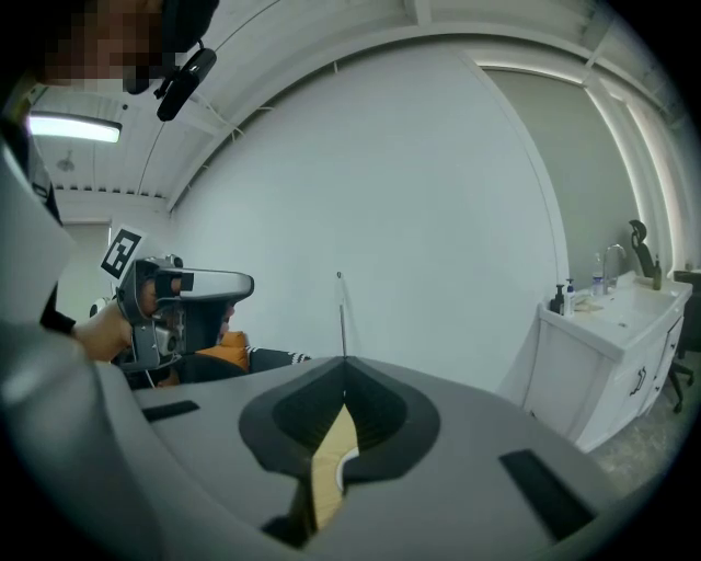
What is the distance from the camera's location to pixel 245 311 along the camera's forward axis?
1459 millimetres

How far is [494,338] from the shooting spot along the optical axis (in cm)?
62.7

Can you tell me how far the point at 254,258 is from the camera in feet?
4.586

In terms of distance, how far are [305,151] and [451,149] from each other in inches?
48.05

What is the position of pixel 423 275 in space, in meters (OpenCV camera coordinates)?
(0.378, -0.011, 0.824)

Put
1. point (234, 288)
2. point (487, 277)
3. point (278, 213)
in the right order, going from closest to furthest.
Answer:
1. point (234, 288)
2. point (487, 277)
3. point (278, 213)

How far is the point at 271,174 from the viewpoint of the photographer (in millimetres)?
1422

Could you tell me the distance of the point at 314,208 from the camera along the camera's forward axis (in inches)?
46.46

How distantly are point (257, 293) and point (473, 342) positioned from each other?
160.8cm

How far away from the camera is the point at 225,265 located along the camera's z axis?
61.71 inches

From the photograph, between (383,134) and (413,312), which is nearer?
(413,312)

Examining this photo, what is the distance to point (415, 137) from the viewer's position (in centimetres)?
90.5

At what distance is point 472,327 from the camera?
686 millimetres

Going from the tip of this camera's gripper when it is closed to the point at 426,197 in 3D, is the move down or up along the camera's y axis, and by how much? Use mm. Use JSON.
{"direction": "up", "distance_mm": 513}

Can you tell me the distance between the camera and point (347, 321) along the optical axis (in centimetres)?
98.3

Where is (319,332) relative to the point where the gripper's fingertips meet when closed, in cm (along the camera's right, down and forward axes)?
(-20.5, 31.2, 95.2)

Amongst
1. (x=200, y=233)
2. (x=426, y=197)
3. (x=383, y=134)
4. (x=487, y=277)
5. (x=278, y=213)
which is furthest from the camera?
(x=200, y=233)

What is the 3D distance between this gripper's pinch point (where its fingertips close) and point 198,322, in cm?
19.3

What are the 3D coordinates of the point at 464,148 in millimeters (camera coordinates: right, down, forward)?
(710, -806, 752)

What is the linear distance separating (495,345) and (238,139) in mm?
3254

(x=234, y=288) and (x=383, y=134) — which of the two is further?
(x=383, y=134)

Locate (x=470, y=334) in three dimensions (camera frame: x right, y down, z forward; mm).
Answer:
(585, 280, 685)

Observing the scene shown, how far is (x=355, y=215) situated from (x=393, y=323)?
712mm

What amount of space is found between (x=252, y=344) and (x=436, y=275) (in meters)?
1.638

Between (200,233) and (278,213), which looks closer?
(278,213)

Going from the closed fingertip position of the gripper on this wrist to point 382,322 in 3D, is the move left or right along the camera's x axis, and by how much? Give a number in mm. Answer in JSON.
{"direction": "right", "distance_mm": 183}

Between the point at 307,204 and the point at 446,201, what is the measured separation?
0.976m
